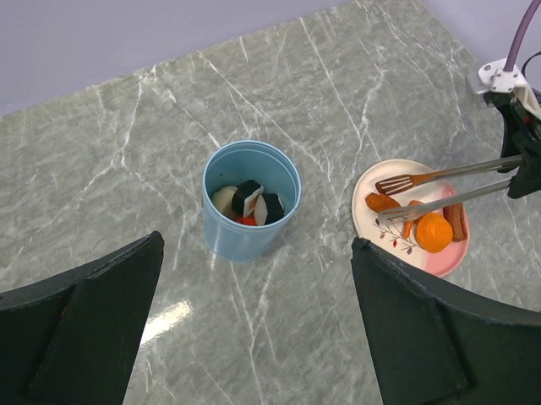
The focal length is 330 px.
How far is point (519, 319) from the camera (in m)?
0.060
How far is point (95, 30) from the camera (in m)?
0.474
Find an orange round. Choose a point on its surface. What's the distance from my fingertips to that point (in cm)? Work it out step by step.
Where the fingertips would meet: pixel (256, 244), depth: about 14.9 cm
Orange round: pixel (434, 231), depth: about 50.8 cm
Forward = object depth - fingertip depth = 50.8 - 14.9 = 35.9 cm
Right of the fingertips: about 26.1 cm
Down from the fingertips: about 2.4 cm
Straight-line distance = sqrt(forward^2 + right^2 + down^2) = sqrt(35.9^2 + 26.1^2 + 2.4^2) = 44.4 cm
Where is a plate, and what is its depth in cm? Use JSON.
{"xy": [440, 263], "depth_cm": 52.4}
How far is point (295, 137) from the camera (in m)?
0.574
